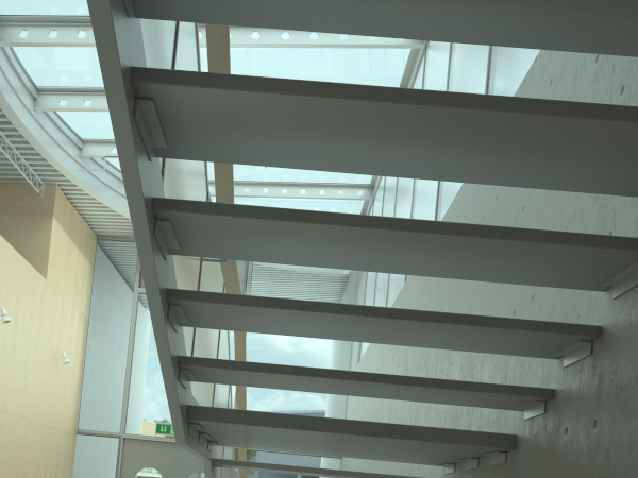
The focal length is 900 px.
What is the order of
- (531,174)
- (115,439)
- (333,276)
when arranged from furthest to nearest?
(333,276), (115,439), (531,174)

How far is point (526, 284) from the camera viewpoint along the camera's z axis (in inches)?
127

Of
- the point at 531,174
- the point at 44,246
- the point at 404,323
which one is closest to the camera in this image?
the point at 531,174

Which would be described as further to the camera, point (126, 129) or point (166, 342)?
point (166, 342)

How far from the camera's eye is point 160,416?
51.2 feet

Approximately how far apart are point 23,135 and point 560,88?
28.4 ft

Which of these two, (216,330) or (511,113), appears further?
(216,330)

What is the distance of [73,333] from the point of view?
14956mm

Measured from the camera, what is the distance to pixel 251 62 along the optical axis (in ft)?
36.1

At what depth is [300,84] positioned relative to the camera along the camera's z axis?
2.37 meters

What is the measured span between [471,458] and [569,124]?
2778 mm

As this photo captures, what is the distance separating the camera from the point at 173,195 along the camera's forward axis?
3.39 meters

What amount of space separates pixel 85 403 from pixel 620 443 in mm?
13916

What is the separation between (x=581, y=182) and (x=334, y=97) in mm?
832

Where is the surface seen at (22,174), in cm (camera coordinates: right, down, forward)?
(-402, -85, 1261)

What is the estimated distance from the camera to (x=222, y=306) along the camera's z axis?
3.23 m

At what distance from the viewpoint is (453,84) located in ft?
25.8

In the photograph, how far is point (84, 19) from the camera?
10018 mm

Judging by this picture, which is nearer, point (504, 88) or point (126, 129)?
point (126, 129)

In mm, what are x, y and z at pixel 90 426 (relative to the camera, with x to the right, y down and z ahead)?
(-4026, 3228, 15508)

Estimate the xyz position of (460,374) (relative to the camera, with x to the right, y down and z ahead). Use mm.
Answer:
(879, 831, 5634)

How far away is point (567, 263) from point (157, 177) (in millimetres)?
1302

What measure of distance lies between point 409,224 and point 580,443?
1.10 meters
